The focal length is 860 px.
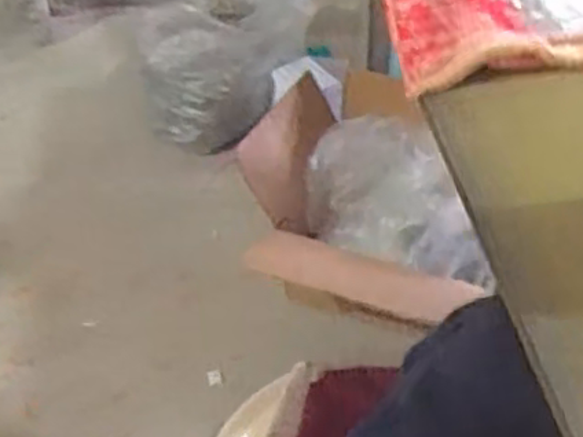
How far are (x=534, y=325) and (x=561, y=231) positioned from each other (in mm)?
86

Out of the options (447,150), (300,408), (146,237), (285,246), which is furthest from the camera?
(146,237)

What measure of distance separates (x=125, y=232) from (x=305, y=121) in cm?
45.4

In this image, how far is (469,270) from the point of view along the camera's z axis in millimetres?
1331

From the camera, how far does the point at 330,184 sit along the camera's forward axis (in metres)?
1.50

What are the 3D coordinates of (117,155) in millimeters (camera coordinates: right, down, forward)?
(-369, -133, 1846)

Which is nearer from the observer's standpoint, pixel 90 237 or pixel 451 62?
pixel 451 62

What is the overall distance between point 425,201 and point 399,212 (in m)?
0.05

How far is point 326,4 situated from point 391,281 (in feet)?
3.74

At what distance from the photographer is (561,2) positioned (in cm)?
79.1

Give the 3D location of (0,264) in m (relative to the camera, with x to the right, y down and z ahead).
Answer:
(-0.535, 0.085, 1.608)

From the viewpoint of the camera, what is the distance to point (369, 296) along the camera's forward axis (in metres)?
1.21

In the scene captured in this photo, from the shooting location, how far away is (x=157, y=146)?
1.81 meters

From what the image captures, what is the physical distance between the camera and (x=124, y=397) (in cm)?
135.7

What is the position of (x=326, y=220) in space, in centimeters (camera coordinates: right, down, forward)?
(6.3, 0.4, 151.6)

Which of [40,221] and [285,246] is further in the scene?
[40,221]

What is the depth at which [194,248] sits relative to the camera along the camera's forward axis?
161.8cm

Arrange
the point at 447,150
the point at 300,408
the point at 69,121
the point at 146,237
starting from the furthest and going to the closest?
the point at 69,121 > the point at 146,237 > the point at 300,408 > the point at 447,150

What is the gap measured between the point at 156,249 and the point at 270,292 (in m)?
0.28

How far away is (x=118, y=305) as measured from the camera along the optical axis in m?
1.54

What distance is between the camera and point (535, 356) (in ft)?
1.72

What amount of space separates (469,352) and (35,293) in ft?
3.43

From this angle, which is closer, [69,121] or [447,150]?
[447,150]
